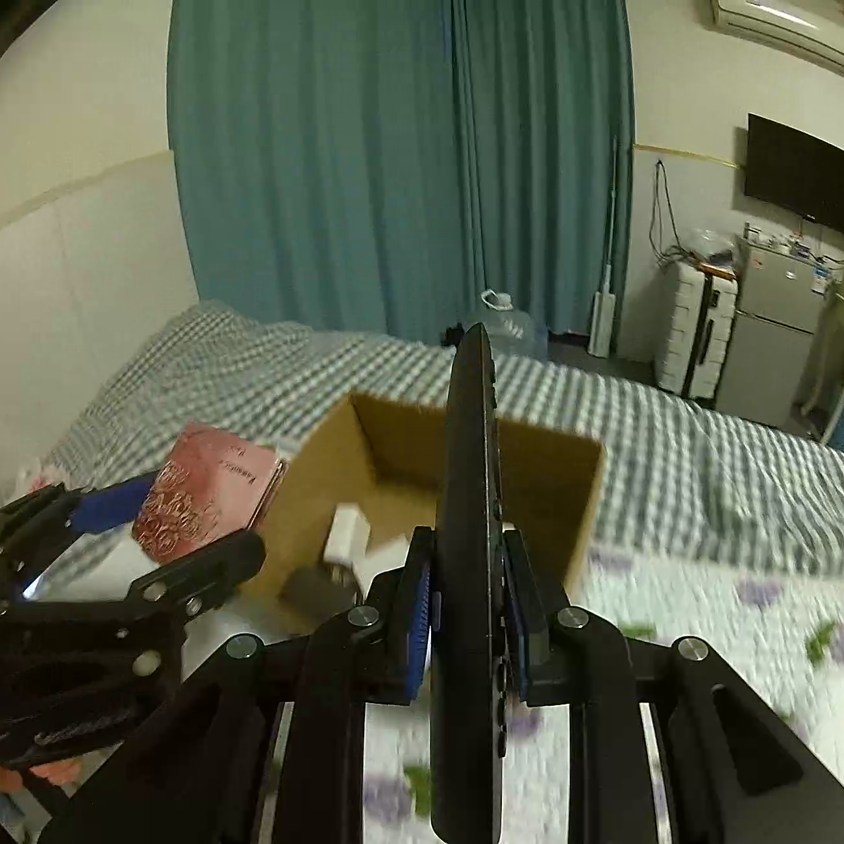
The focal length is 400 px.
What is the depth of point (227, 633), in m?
0.271
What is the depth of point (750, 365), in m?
1.396
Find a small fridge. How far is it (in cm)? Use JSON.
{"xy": [772, 338], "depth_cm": 128.9}
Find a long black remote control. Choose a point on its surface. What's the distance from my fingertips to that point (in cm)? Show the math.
Where the fingertips would meet: at (468, 546), depth: about 12.9 cm
Long black remote control: at (471, 520), depth: about 10.8 cm
Forward = object depth - fingertip depth = 10.8 - 12.9 = -2.1 cm
Right of the fingertips: about 0.0 cm
Down from the fingertips: about -1.3 cm
Distance = sqrt(forward^2 + right^2 + down^2) = sqrt((-2.1)^2 + 0.0^2 + (-1.3)^2) = 2.5 cm
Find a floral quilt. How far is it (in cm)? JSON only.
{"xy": [759, 624], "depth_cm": 23.9}
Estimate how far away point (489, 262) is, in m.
2.143
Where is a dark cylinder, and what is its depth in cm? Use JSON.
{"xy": [318, 588], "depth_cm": 29.1}
